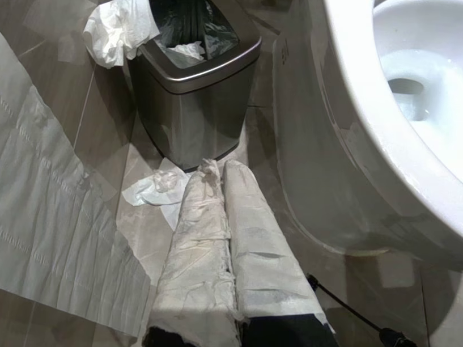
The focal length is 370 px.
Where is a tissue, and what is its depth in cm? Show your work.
Pixel: (120, 28)
Edge pixels: (84, 43), (154, 21)
Size in the image = sqrt((154 - 84)^2 + (43 - 21)^2) = 73 px
Physical size: about 10.6 cm
Depth = focal length * physical size / size in the image = 370 * 10.6 / 73 = 53.7 cm
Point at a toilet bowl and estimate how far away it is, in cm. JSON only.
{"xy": [410, 64], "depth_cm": 57.7}
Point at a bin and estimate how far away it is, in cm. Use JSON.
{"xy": [191, 90], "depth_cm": 55.3}
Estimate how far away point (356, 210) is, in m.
0.547
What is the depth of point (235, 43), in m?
0.585
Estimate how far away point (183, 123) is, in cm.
64.1
